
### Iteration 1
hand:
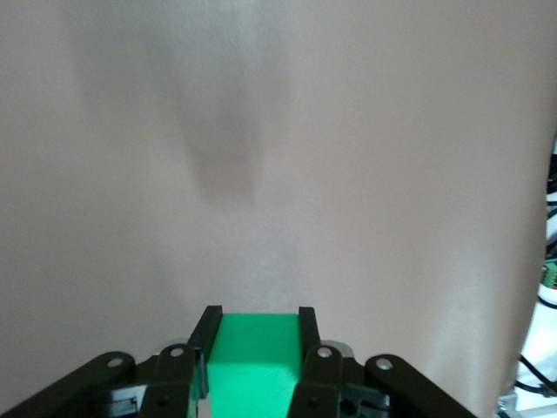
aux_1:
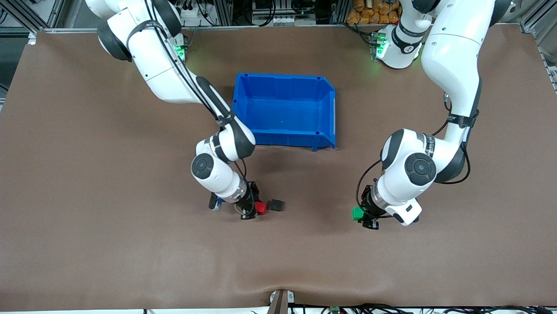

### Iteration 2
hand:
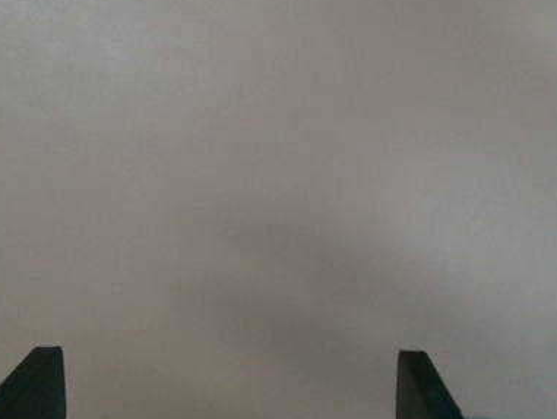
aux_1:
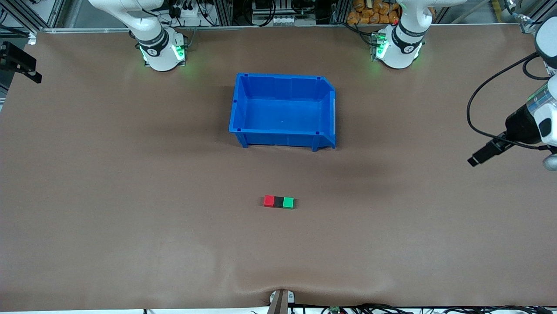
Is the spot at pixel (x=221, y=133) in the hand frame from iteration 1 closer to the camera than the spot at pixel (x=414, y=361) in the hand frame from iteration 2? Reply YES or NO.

NO.

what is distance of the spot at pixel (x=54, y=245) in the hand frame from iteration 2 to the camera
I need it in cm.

49.5 centimeters.

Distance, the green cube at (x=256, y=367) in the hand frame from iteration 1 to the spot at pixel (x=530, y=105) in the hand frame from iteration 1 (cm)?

29.5 centimeters.

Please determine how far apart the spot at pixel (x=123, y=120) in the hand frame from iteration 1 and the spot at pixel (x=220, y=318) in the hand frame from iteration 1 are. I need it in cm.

16.5 centimeters.

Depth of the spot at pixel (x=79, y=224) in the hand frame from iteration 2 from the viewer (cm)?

49.7 centimeters.

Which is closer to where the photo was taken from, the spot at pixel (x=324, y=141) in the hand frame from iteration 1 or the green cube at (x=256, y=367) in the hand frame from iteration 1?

The green cube at (x=256, y=367) in the hand frame from iteration 1.

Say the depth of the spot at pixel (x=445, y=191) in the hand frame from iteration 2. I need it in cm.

55.0 centimeters.

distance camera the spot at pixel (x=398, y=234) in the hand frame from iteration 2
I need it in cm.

54.8 centimeters.

